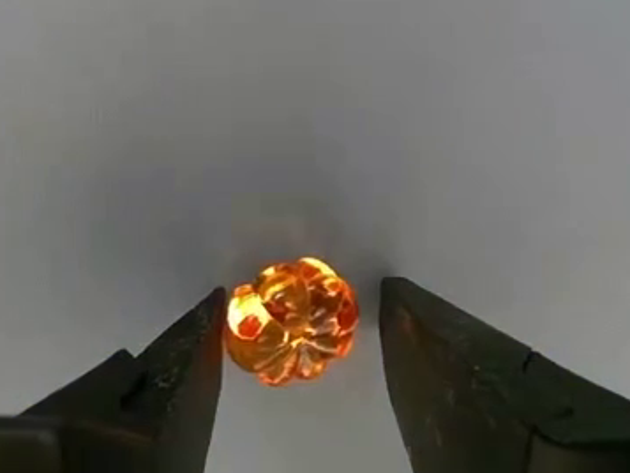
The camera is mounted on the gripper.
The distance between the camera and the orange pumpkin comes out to 4 in.
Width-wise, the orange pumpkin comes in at 1 in.
